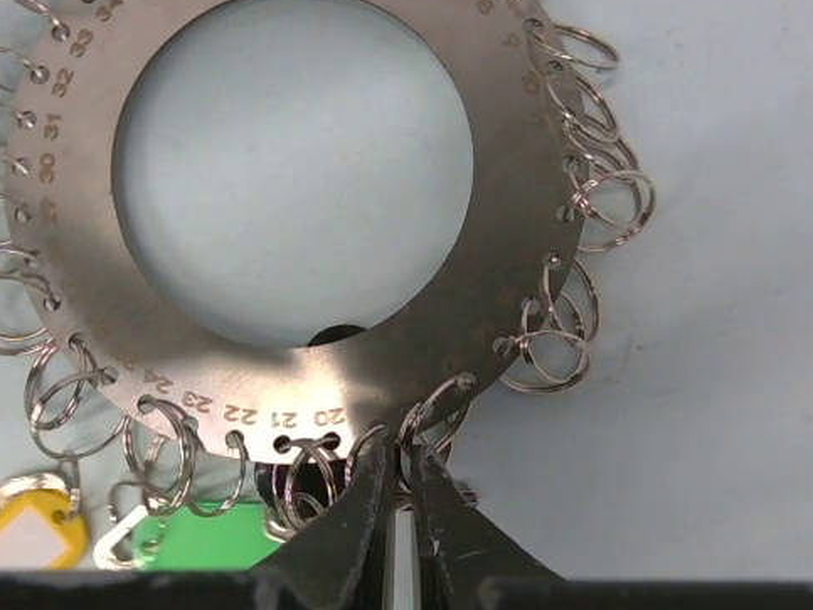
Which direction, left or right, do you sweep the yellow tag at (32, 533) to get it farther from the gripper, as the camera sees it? Left
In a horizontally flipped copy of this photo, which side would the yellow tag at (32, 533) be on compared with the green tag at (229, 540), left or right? Right
